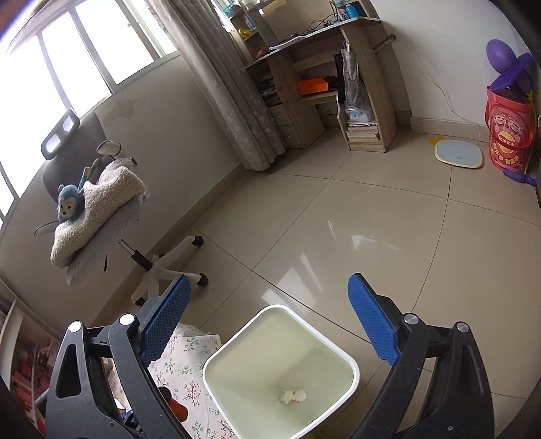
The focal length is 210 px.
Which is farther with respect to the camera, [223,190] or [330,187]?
[223,190]

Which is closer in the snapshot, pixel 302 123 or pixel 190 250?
pixel 190 250

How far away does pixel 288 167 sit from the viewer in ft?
4.283

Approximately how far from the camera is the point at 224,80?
985 millimetres

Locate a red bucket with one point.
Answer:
[510,132]

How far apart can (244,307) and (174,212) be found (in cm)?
89.6

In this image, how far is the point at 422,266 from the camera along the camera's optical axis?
49.0 centimetres

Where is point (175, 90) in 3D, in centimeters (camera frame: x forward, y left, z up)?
(108.9, 63.2, 86.9)

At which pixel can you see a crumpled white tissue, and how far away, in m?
(292, 395), 0.390 m

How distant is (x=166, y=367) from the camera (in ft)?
1.112

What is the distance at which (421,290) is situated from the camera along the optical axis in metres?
0.446

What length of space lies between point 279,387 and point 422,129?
4.497ft

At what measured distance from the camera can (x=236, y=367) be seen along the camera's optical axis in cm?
34.3

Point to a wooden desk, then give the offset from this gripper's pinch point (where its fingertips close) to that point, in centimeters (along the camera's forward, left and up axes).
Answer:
[313, 98], offset (104.5, -27.9, 83.3)

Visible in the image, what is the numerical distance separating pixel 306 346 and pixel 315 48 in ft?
5.017

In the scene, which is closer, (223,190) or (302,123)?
(302,123)

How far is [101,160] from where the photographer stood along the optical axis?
2.362ft

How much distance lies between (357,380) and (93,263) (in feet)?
2.695

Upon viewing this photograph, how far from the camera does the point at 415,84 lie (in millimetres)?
724

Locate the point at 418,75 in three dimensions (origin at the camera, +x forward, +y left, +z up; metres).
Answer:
(0.665, -0.764, 0.750)
